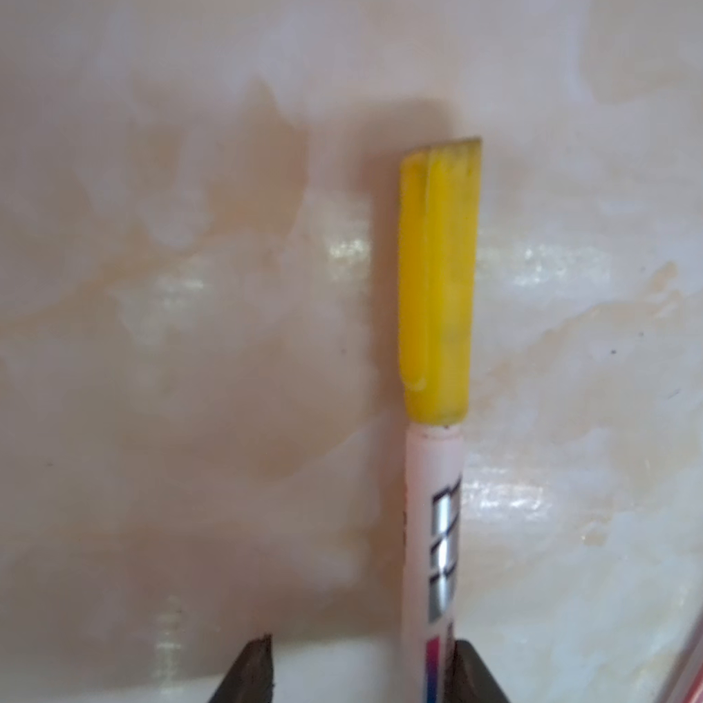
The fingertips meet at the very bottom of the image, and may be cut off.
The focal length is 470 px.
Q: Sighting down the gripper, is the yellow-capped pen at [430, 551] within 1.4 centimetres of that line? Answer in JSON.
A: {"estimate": false}
